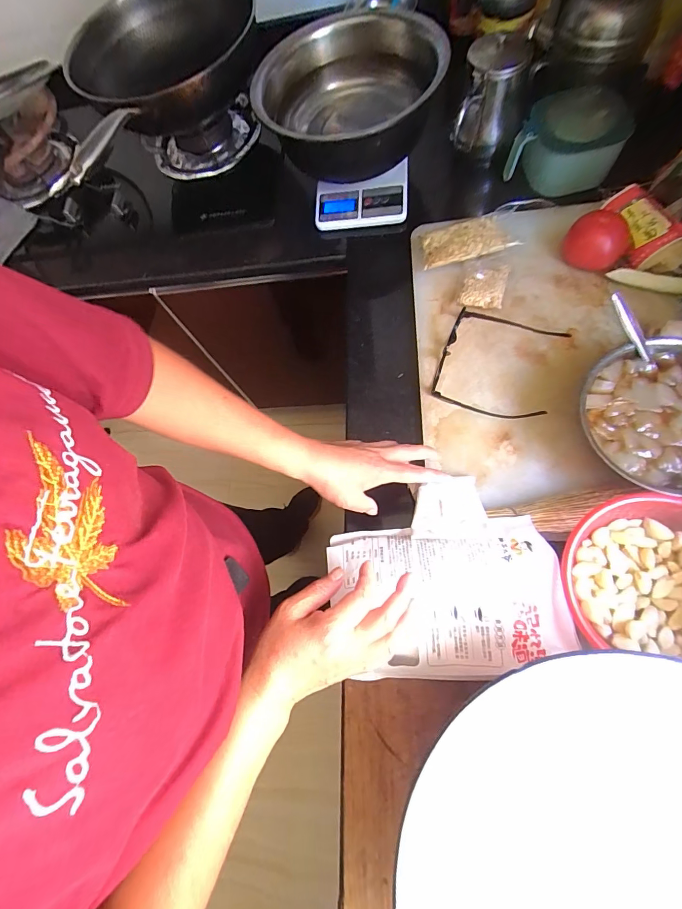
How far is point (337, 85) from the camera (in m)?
0.555
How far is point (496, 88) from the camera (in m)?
0.541
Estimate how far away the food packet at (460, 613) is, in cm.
39.9
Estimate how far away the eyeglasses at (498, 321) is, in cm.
52.1
